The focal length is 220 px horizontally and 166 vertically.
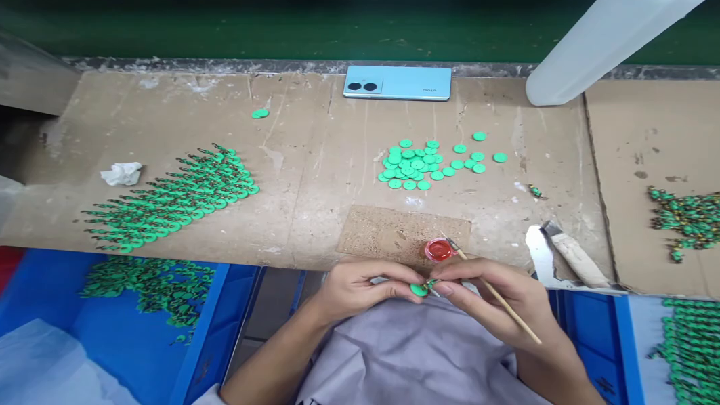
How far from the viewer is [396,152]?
1.015 ft

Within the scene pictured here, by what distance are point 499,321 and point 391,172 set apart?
0.777 feet

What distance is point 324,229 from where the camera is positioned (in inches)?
11.56

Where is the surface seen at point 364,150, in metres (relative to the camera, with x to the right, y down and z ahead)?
(0.007, -0.102, 0.320)

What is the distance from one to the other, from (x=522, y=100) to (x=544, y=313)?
366mm

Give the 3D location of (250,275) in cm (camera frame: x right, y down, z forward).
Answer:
(-24.2, 21.4, 48.3)

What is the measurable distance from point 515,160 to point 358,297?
12.13 inches

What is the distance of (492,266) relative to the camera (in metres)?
0.164

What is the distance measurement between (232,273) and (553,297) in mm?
681

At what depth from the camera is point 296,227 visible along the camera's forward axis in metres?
0.299

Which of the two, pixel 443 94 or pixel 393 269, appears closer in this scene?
pixel 393 269

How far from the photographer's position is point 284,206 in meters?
0.309

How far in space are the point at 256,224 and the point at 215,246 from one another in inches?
2.58

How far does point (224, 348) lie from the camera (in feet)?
1.502

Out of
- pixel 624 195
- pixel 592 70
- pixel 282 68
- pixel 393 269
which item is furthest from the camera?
pixel 282 68

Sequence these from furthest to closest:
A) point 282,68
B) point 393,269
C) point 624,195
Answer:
point 282,68
point 624,195
point 393,269

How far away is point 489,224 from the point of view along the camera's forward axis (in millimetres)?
273

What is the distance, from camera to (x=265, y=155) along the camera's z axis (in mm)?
332

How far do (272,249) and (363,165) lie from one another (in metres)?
0.198

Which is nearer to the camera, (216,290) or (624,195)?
(624,195)

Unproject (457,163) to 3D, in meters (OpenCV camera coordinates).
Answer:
(0.138, -0.072, 0.297)

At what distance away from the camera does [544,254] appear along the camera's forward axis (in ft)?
0.843
